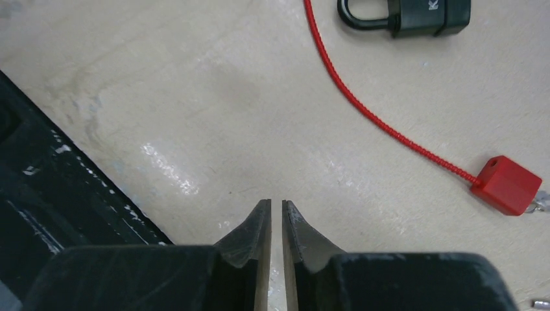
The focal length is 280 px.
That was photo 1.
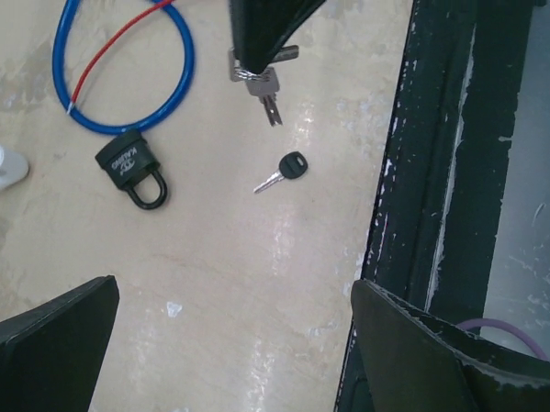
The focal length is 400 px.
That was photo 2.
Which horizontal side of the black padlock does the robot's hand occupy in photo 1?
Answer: left
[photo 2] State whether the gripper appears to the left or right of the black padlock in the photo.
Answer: right
